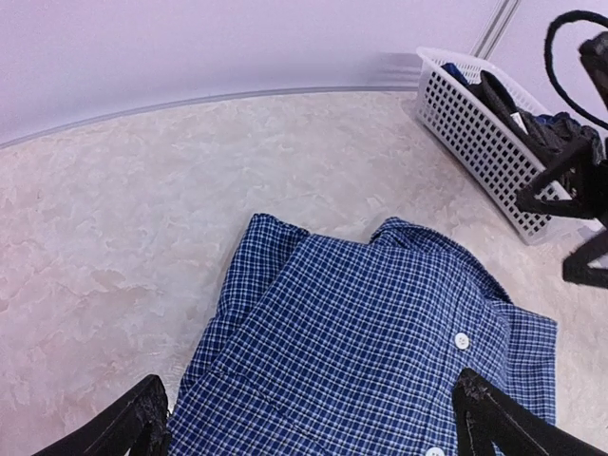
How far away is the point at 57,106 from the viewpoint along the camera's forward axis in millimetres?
301

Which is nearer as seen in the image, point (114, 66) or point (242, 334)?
point (242, 334)

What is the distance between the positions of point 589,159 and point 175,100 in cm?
44.4

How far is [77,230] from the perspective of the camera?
239 mm

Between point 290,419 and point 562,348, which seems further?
point 562,348

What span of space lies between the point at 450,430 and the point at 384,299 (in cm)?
10.3

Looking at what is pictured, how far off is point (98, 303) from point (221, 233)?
117 millimetres

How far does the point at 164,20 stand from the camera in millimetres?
296

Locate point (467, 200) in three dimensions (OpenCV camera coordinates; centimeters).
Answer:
(21.1, -3.6, 40.0)

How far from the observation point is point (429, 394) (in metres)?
0.188

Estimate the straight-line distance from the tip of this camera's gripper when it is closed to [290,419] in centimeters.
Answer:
9.8

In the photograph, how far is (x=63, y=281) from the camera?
21.1cm

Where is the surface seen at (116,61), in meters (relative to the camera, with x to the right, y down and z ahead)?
(-0.212, -0.188, 0.304)

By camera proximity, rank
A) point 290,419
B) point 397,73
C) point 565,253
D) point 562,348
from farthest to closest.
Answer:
point 397,73 > point 565,253 > point 562,348 > point 290,419

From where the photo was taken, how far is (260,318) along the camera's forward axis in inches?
7.99

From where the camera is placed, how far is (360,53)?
1.550 feet

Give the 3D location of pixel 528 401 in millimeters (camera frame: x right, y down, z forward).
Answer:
(187, 144, 211)

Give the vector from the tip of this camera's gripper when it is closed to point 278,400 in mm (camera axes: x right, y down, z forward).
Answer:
(-17, 50, 85)

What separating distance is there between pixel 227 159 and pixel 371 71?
12.92 inches

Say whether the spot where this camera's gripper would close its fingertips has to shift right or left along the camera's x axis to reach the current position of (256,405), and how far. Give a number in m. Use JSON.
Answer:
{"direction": "left", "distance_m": 0.029}

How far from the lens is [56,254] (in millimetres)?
221

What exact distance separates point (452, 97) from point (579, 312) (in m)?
0.339

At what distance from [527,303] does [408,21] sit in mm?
450

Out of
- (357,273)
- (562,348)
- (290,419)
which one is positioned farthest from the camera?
(562,348)

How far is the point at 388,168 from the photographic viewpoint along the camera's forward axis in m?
0.389

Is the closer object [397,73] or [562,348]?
[562,348]

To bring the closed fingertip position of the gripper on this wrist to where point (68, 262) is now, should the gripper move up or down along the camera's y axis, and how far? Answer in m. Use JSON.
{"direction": "up", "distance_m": 0.024}
